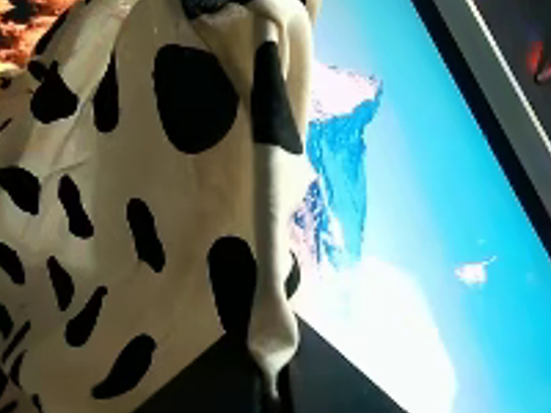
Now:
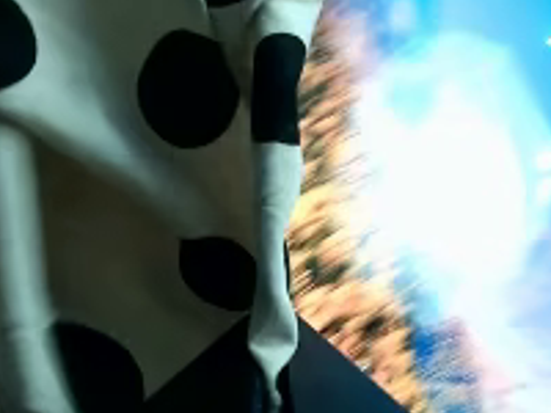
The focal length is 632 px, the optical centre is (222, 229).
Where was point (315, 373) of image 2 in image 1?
on the gripper
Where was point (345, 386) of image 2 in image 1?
on the gripper
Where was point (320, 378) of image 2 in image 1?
on the gripper
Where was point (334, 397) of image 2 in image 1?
on the gripper
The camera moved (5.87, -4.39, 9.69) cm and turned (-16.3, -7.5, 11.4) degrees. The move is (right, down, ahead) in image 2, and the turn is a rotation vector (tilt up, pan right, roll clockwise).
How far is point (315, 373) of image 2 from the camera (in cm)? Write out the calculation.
Same point in image 1: it moves with the camera, so can't triangulate
Depth by eye ≈ 12.3 cm
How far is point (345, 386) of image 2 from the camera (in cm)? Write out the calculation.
Same point in image 1: it moves with the camera, so can't triangulate
Depth by eye ≈ 11.6 cm
